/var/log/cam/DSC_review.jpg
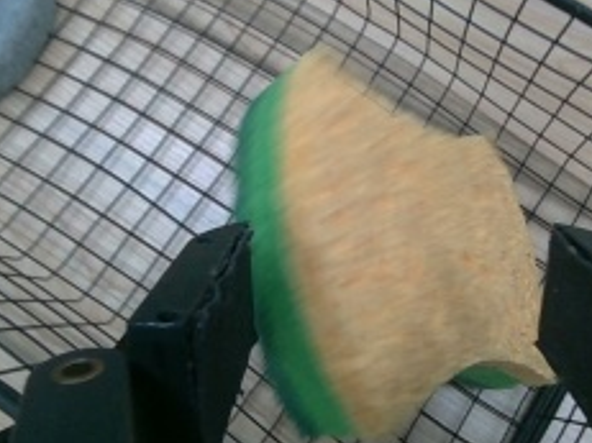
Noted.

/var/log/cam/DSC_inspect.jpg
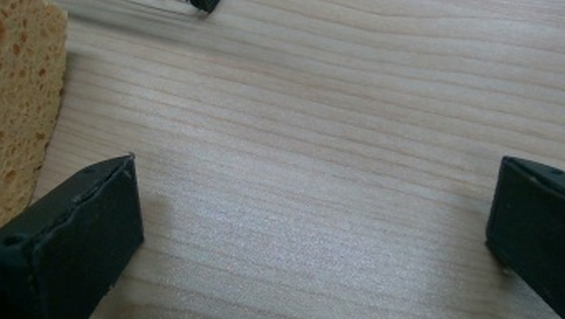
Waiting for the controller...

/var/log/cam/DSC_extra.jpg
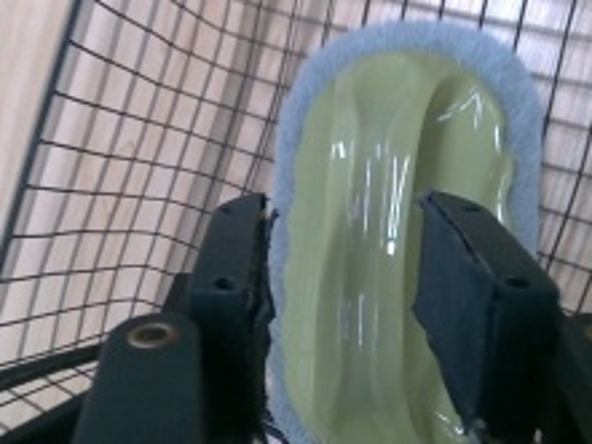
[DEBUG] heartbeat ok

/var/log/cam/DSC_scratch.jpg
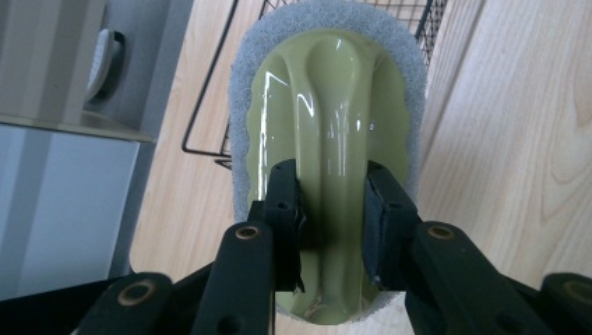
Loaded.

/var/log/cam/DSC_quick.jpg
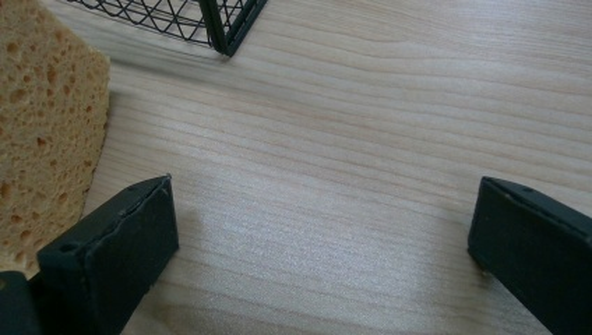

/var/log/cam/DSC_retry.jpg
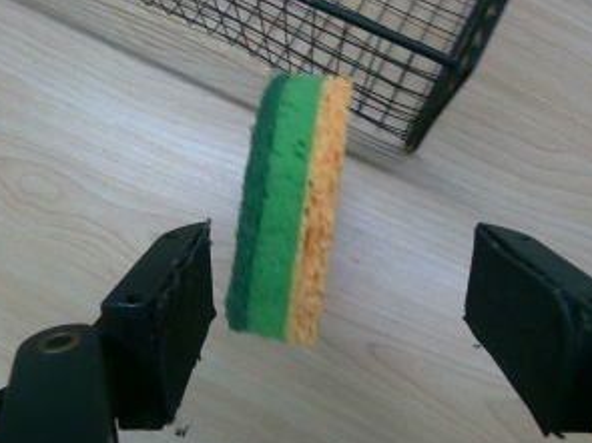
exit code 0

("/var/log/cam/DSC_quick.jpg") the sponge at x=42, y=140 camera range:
3.4 inches
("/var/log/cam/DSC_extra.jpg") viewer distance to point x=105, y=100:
9.3 inches
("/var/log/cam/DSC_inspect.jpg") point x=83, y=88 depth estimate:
4.7 inches
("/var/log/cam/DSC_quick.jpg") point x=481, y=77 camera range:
5.0 inches
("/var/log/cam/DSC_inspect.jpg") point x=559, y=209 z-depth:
2.6 inches
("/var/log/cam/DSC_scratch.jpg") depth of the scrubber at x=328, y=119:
3.5 inches
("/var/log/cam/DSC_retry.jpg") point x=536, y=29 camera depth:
9.2 inches
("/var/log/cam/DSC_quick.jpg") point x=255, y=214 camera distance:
4.1 inches
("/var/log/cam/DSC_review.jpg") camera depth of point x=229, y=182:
8.0 inches
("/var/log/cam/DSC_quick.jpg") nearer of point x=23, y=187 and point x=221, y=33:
point x=23, y=187
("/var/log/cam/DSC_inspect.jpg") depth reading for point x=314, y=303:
3.7 inches
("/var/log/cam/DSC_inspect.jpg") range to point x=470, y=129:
4.4 inches
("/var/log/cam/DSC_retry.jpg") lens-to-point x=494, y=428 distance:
7.7 inches
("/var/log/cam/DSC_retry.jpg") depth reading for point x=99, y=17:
9.6 inches
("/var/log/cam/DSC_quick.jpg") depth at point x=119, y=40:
5.5 inches
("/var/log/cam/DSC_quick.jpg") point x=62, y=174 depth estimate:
3.7 inches
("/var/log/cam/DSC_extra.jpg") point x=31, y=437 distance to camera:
2.4 inches
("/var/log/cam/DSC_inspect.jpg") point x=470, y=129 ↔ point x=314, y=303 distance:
2.8 inches
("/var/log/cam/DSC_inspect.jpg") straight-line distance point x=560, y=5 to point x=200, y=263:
6.2 inches
